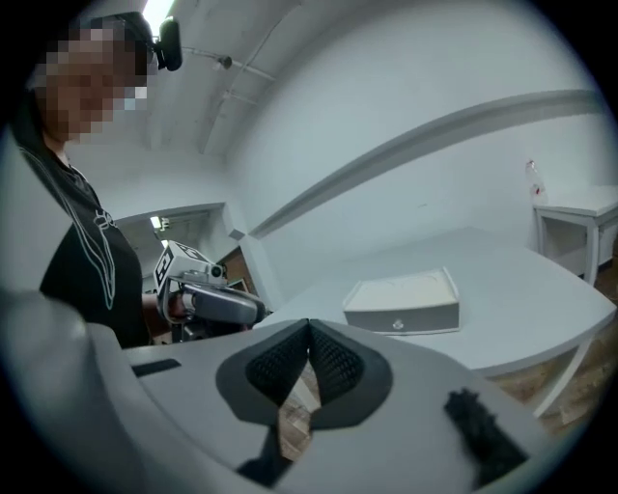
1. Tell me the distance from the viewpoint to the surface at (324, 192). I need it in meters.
I'd estimate 1.369 m.
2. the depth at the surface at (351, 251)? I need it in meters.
Roughly 1.358 m.
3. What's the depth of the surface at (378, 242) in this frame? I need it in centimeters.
Close to 117.2 cm.
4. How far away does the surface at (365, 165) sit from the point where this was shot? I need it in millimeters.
Somewhere near 1054 mm.
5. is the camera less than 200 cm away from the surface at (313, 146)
yes
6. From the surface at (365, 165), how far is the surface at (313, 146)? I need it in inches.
I'd say 19.4 in.
